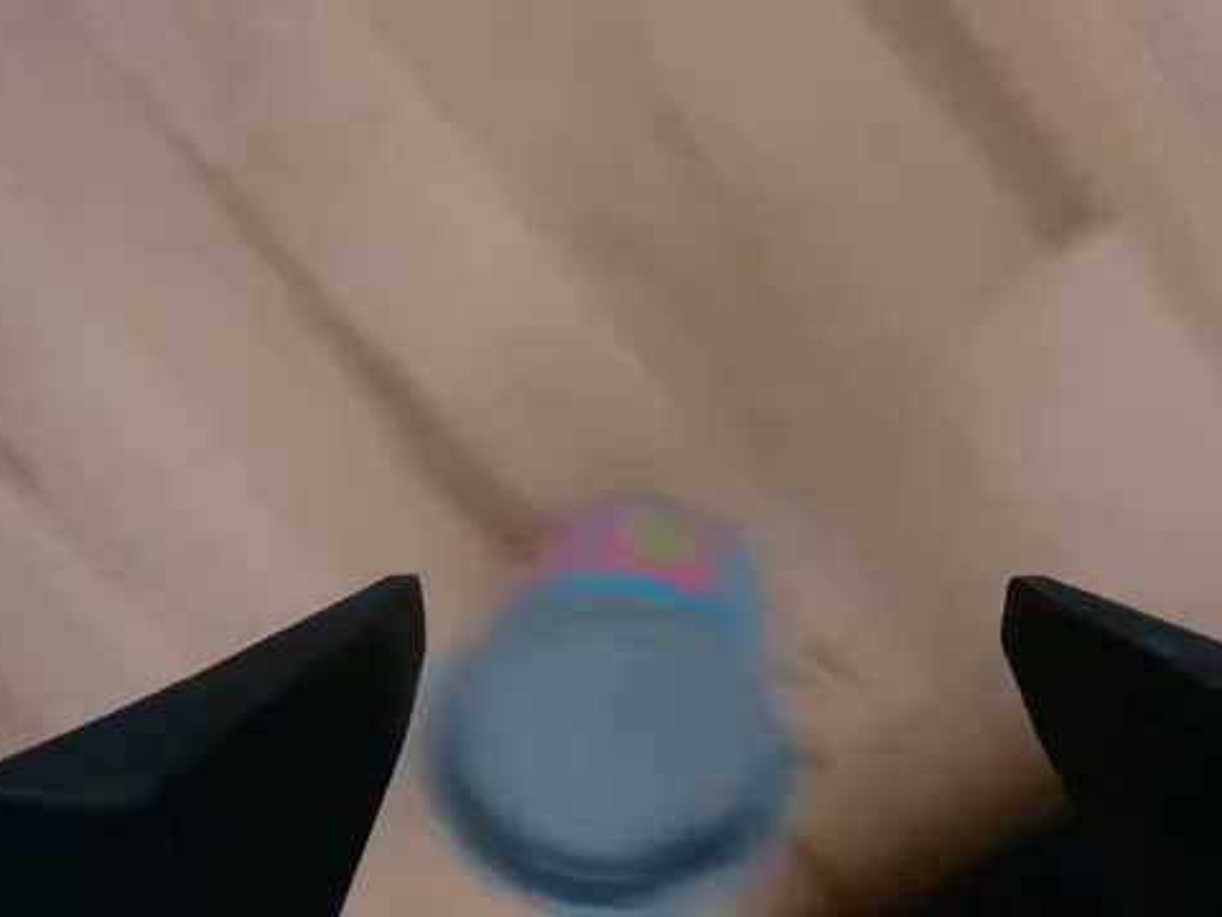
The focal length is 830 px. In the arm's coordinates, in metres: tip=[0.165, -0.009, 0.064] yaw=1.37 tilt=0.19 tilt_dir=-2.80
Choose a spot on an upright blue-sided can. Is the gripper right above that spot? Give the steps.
Upright blue-sided can: at (614, 727)
Where the gripper would land: (730, 477)
Gap right in the picture: about -0.019 m
Gap up in the picture: about -0.035 m
Picture right, in the arm's axes = (cos(yaw), sin(yaw)) = (cos(1.37), sin(1.37)) = (0.199, 0.980)
Picture up, in the arm's axes = (-sin(yaw), cos(yaw)) = (-0.980, 0.199)
Move = gap right * picture right + gap up * picture up = -0.019 * (0.199, 0.980) + (-0.035) * (-0.980, 0.199) = (0.031, -0.026) m
New position = tip + move = (0.165, -0.009) + (0.031, -0.026) = (0.196, -0.035) m
Distance to move = sqrt(0.031^2 + (-0.026)^2) = 0.040 m
Lined up (within 0.02 m)? 0.040 >= 0.02, so no
